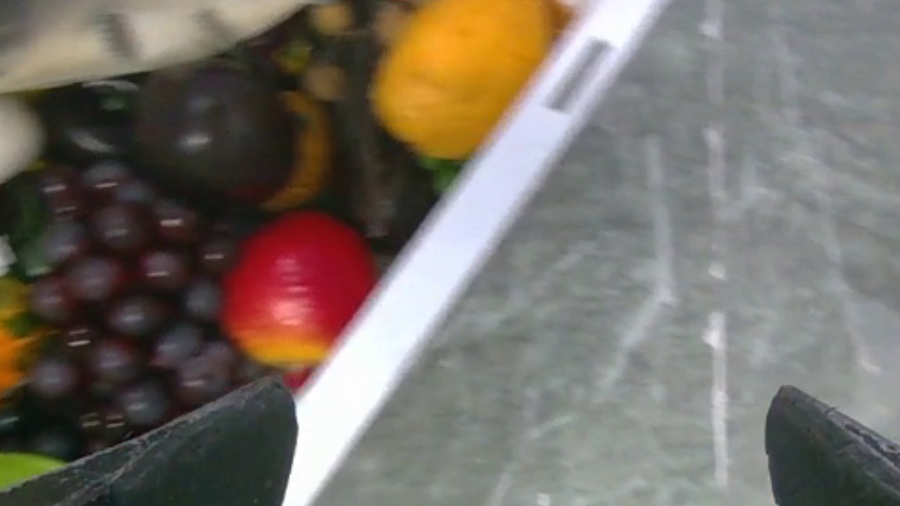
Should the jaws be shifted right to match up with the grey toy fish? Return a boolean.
False

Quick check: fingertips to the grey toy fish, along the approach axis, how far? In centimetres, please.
20.7 centimetres.

